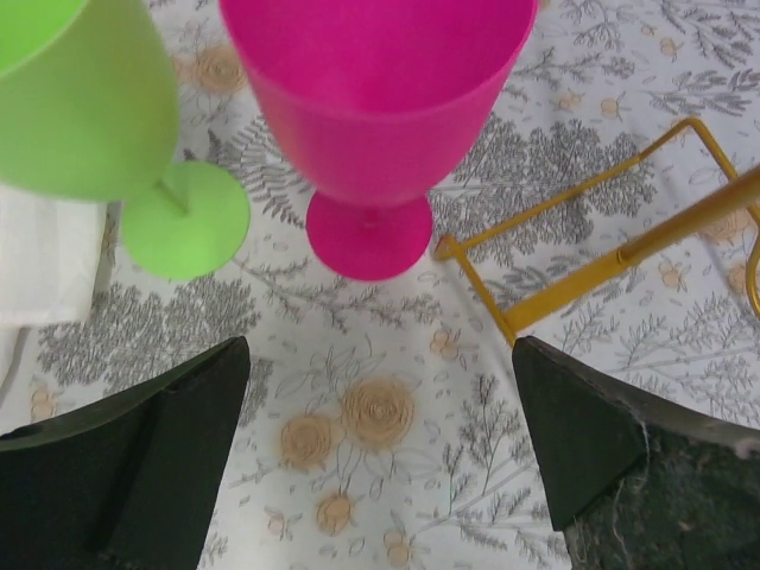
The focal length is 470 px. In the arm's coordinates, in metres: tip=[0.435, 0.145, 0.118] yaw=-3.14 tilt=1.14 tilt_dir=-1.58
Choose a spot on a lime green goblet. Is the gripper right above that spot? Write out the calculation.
Lime green goblet: at (83, 107)
Going straight down, the gripper lands at: (378, 377)
Offset right in the picture ≈ -0.084 m
Offset up in the picture ≈ 0.061 m
Picture right, in the arm's axes = (cos(yaw), sin(yaw)) = (cos(-3.14), sin(-3.14)) = (-1.000, -0.002)
Picture up, in the arm's axes = (-sin(yaw), cos(yaw)) = (0.002, -1.000)
Move = offset right * picture right + offset up * picture up = -0.084 * (-1.000, -0.002) + 0.061 * (0.002, -1.000) = (0.084, -0.061) m
Goal = tip + move = (0.435, 0.145) + (0.084, -0.061) = (0.519, 0.084) m
Distance to move = sqrt(0.084^2 + (-0.061)^2) = 0.104 m
Lined up (within 0.02 m)? 0.104 >= 0.02, so no
